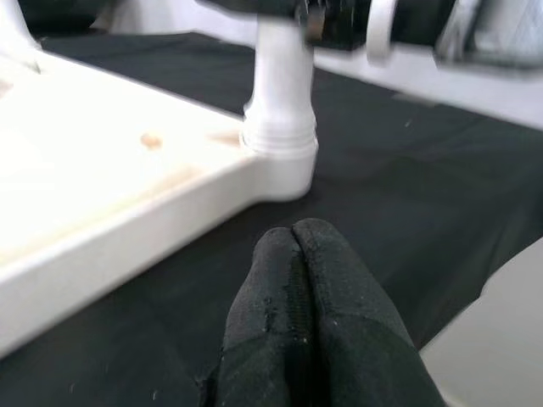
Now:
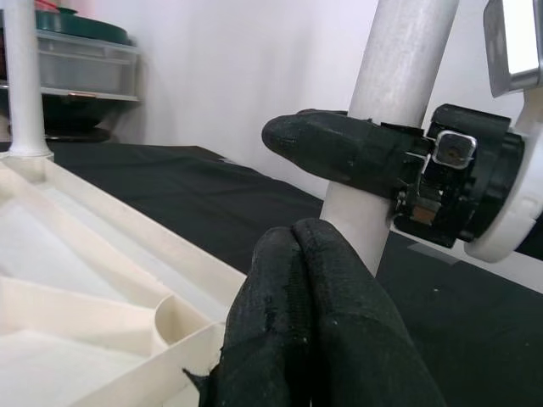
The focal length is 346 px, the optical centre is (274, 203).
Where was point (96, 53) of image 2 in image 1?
out of view
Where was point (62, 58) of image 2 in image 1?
out of view
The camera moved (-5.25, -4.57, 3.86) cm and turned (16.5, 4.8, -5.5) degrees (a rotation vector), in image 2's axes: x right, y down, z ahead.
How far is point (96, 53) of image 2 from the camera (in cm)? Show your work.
Match in image 1: out of view, so can't triangulate
Depth: about 95.8 cm
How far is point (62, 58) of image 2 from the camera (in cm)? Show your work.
Match in image 1: out of view, so can't triangulate
Depth: about 91.7 cm
